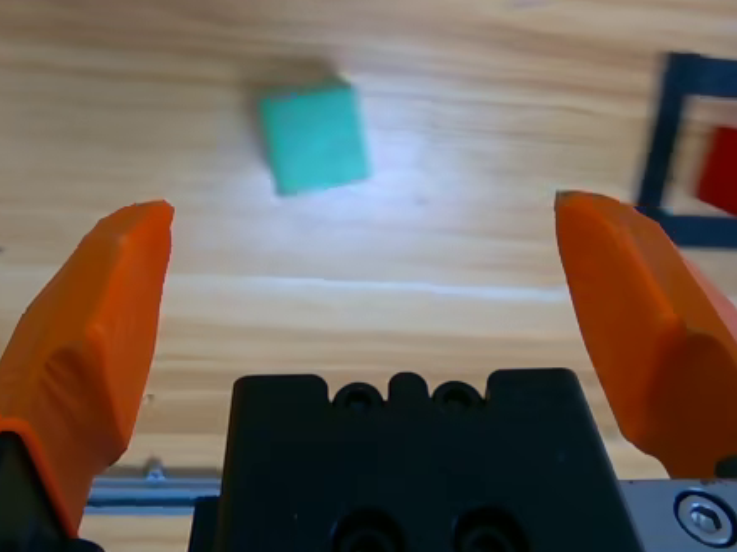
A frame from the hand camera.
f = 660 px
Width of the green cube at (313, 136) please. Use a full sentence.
In reality, the green cube at (313, 136) is 4.2cm wide.
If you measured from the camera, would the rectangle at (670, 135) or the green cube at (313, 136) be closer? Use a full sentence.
Of the green cube at (313, 136) and the rectangle at (670, 135), the one nearer the lens is the green cube.
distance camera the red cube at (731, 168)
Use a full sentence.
The z-distance from the camera to the red cube at (731, 168) is 32.4cm.
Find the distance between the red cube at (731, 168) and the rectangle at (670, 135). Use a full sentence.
Taking depth into account, the red cube at (731, 168) and the rectangle at (670, 135) are 3.2cm apart.
